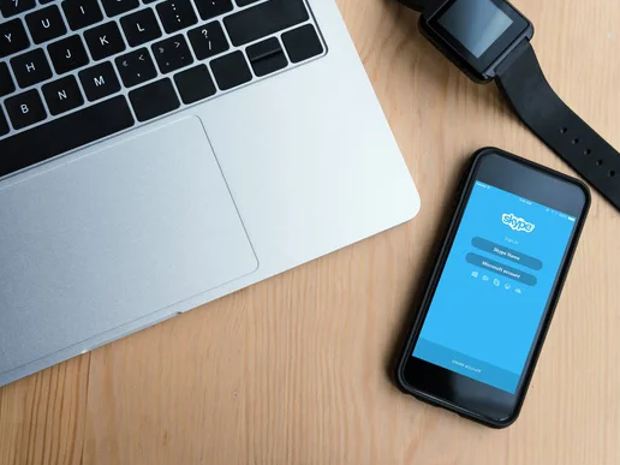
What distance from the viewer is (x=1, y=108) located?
0.45 metres

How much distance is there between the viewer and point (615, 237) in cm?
52

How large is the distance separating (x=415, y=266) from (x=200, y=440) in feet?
0.67

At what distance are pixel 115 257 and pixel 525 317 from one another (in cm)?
30

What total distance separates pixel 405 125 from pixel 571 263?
0.16 metres

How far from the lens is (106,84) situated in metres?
0.46

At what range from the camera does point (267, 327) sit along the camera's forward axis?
49 cm

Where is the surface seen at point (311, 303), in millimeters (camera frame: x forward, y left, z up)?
(496, -1, -53)

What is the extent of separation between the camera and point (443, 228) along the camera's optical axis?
1.65ft

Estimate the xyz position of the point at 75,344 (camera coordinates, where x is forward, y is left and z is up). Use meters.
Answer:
(0.45, 0.16, -0.08)

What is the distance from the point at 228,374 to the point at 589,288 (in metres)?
0.28

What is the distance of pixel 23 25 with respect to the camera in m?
0.46

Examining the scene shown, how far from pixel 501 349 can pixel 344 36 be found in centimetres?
25

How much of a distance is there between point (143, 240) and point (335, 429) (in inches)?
7.7

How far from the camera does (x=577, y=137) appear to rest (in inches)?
20.4

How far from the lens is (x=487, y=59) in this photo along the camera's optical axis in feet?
1.60

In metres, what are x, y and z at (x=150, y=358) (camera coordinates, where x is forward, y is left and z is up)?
(0.48, 0.12, -0.09)

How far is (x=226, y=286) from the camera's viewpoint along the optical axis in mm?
461
